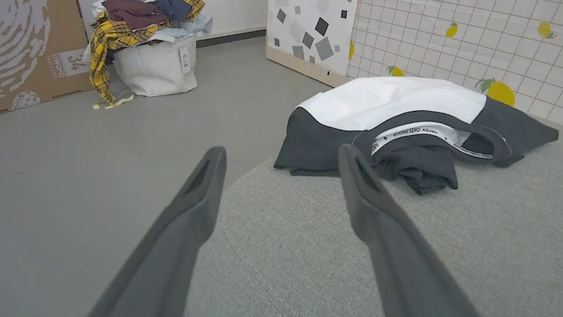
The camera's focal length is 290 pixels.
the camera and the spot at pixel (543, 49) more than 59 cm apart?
Yep
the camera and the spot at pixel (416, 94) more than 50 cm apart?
Nope
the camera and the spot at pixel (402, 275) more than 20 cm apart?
Nope
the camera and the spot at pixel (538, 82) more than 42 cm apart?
Yep
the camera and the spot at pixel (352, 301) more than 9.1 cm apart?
Yep
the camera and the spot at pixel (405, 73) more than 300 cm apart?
Nope
